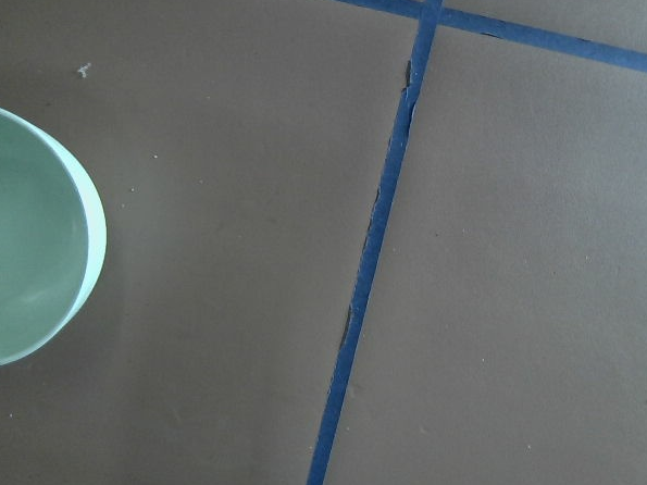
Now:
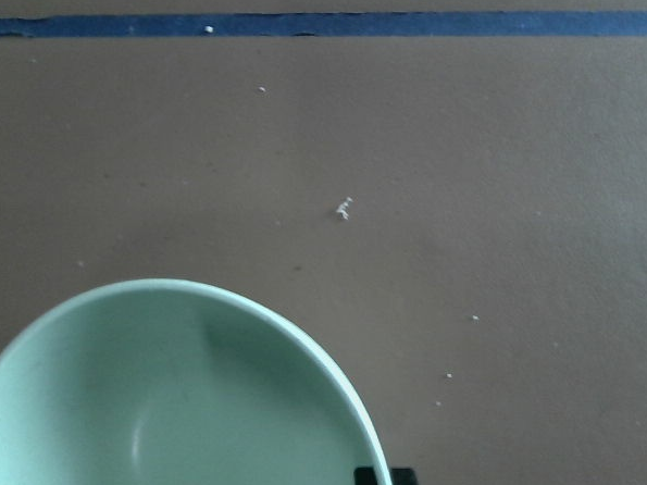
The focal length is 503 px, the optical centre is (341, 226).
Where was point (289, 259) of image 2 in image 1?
[44, 96]
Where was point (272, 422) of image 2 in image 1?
[7, 193]
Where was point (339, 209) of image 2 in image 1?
[81, 69]
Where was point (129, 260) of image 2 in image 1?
out of view
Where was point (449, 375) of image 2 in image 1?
[132, 190]
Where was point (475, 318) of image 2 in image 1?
[156, 157]
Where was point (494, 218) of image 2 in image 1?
[180, 94]
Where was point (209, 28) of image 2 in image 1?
out of view
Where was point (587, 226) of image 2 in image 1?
[236, 111]
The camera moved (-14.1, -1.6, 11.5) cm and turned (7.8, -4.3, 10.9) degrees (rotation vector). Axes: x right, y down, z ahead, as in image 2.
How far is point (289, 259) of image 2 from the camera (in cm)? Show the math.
Same point in image 1: (44, 96)
Lens distortion: small
Without the rotation = (44, 96) rotated by (-7.8, 4.3, -10.9) degrees = (86, 221)
Parallax in x = 86 - 289 = -203 px
Pixels from centre = 86 - 341 = -255 px
Depth = (focal length * move right - pixels from centre * move ahead) / parallax = (503 * (-14.1) - (-255) * 11.5) / (-203) = (-7092.3 - (-2932.5)) / (-203) = -4159.8 / (-203) = 20.5 cm
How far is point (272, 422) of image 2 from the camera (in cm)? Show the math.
Same point in image 1: (7, 193)
Lens distortion: small
Without the rotation = (7, 193) rotated by (-7.8, 4.3, -10.9) degrees = (62, 319)
Parallax in x = 62 - 272 = -210 px
Pixels from centre = 62 - 341 = -279 px
Depth = (focal length * move right - pixels from centre * move ahead) / parallax = (503 * (-14.1) - (-279) * 11.5) / (-210) = (-7092.3 - (-3208.5)) / (-210) = -3883.8 / (-210) = 18.5 cm
